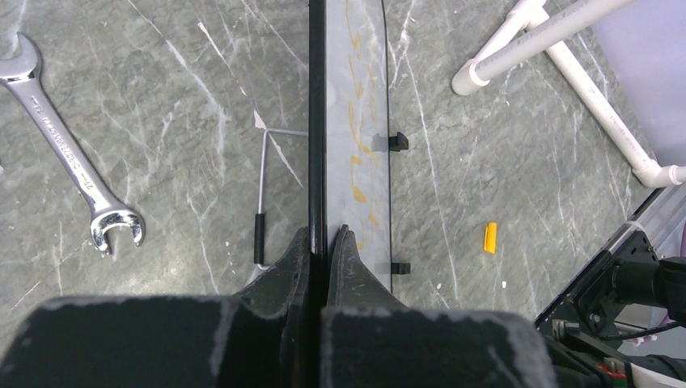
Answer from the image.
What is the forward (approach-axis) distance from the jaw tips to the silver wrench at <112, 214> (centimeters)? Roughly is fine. 11 centimeters.
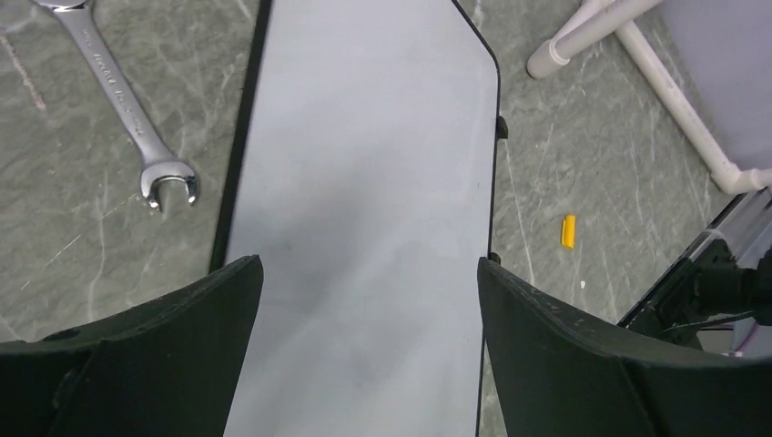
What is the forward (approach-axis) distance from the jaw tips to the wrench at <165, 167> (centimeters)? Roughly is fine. 15 centimeters.
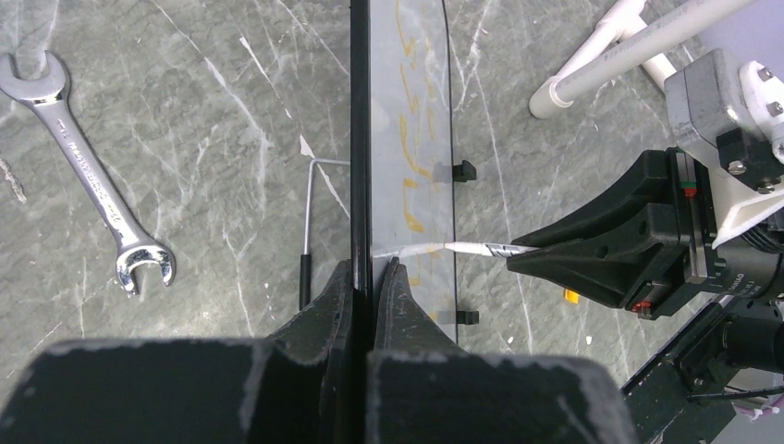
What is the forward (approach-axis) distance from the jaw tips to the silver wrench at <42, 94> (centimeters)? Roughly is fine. 21 centimeters.
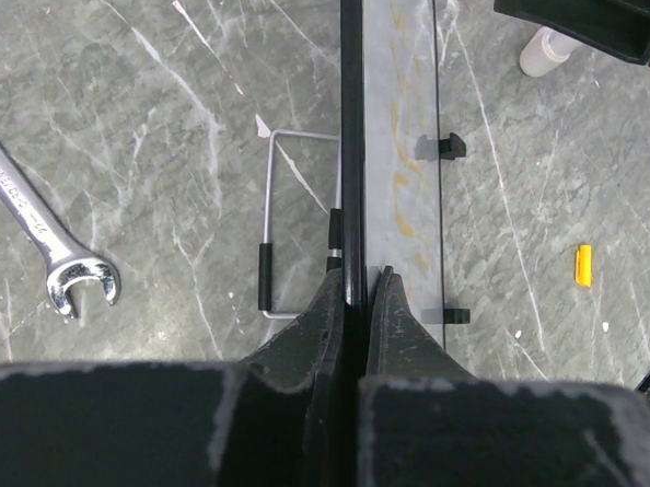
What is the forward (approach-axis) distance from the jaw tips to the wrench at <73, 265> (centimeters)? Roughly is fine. 10 centimeters.
